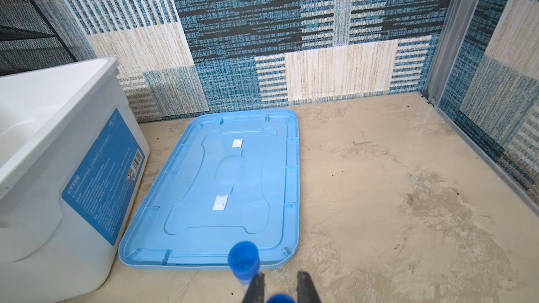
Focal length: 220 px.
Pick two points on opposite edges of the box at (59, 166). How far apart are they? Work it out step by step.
Real size ≈ 33.8 cm
Opposite edges: (59, 66), (59, 300)
Apparent size = 300 - 66 = 234 px
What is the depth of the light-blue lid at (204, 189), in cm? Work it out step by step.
Real size ≈ 25.1 cm
Opposite edges: (149, 190), (299, 189)
Apparent size = √((299 - 149)² + (190 - 189)²) = 150 px
Distance = focal length · real size / apparent size = 220 · 25.1 / 150 = 36.8 cm
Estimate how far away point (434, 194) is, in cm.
32.4
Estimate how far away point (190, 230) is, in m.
0.318
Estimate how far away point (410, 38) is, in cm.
48.8
